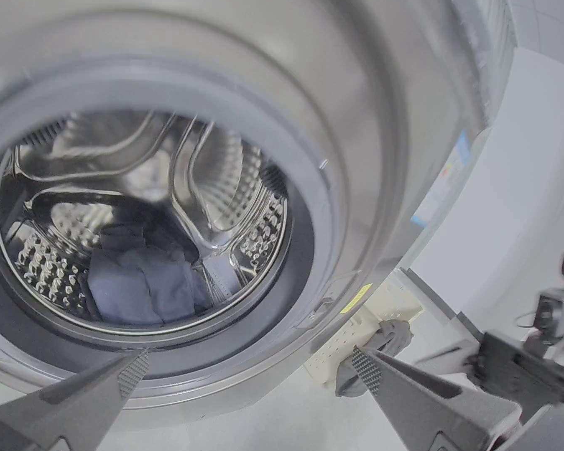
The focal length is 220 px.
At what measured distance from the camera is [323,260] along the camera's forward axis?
191 millimetres

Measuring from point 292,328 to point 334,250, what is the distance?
12.8cm

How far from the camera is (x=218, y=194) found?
0.435 m

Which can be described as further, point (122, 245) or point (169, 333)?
point (122, 245)

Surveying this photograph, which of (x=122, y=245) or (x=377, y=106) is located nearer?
(x=377, y=106)

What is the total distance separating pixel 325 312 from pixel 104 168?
0.411 meters

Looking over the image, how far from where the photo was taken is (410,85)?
122 millimetres

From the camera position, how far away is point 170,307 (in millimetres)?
297

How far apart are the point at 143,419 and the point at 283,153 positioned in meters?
0.472

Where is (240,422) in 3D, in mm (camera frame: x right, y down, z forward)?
(-90, 518, 431)

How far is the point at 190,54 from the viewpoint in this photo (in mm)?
70

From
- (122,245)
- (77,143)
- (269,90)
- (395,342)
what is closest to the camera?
(269,90)

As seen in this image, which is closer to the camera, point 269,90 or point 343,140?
point 269,90

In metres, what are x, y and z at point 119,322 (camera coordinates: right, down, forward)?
(-0.247, 0.150, 0.255)

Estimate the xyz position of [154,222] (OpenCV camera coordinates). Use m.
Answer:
(-0.270, -0.010, 0.411)

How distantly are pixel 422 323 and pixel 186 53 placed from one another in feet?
6.333

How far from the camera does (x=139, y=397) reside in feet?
0.643

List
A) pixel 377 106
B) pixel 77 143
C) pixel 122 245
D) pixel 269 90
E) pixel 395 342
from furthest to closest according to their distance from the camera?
pixel 395 342, pixel 122 245, pixel 77 143, pixel 377 106, pixel 269 90

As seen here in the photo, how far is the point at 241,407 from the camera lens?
1.407ft

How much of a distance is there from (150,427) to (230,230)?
0.501 meters

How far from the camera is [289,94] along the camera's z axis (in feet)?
0.335

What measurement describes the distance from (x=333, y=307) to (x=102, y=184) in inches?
16.67

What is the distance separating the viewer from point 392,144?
0.150 m
